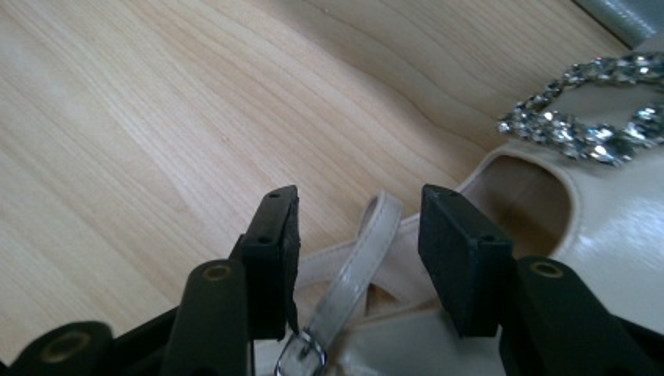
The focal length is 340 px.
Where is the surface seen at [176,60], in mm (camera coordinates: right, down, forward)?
(-73, -60, 160)

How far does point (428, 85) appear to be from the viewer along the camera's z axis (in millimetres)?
154

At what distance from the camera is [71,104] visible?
0.16m

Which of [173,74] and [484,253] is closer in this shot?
[484,253]

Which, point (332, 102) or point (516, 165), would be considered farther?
point (332, 102)

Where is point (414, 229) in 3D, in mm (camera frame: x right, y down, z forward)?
(36, 18, 149)

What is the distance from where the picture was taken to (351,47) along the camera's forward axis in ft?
0.51

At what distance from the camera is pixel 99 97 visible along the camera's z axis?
0.16 m

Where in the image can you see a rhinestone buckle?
(588, 129)

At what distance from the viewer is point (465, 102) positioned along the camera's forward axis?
0.502 ft

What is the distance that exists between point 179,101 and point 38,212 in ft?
0.30

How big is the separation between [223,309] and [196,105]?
127mm

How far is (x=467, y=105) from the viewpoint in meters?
0.15

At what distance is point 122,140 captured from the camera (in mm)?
163

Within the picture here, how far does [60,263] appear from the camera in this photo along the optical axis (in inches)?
6.58

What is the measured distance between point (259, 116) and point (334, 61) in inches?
1.69

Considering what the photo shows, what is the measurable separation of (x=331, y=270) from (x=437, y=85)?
9.7 centimetres
